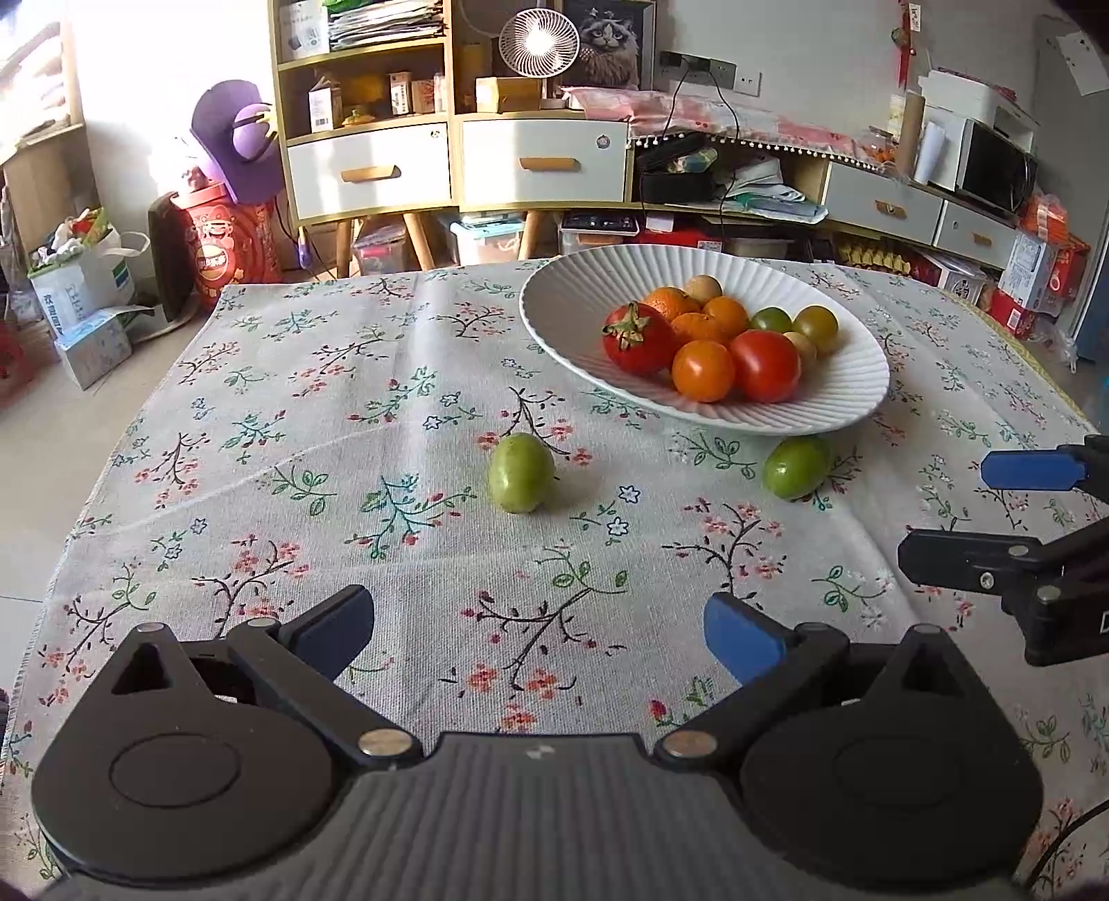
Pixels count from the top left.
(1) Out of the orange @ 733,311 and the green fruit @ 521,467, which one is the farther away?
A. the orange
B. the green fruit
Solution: A
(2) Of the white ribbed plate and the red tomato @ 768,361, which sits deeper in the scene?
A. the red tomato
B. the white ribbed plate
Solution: B
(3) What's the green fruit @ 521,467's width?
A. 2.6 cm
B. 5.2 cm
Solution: A
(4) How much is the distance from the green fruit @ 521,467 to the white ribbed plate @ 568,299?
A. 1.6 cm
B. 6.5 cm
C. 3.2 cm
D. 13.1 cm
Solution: D
